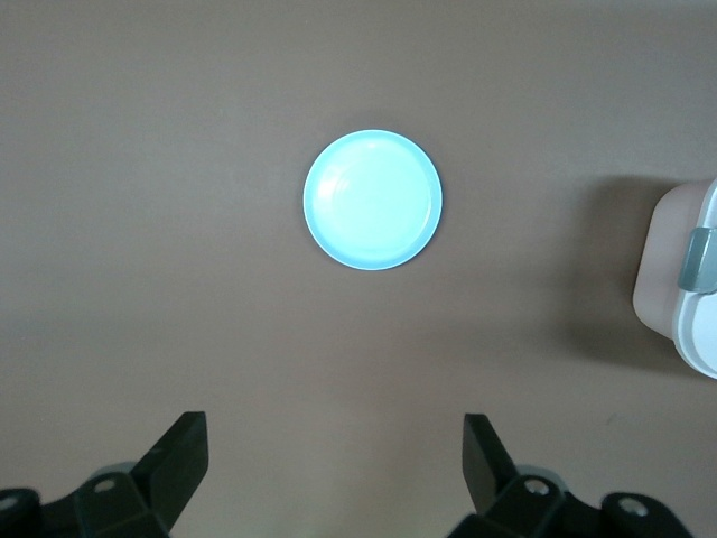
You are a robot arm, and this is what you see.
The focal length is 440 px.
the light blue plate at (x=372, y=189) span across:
18.5 centimeters
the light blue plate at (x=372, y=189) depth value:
58.9 centimeters
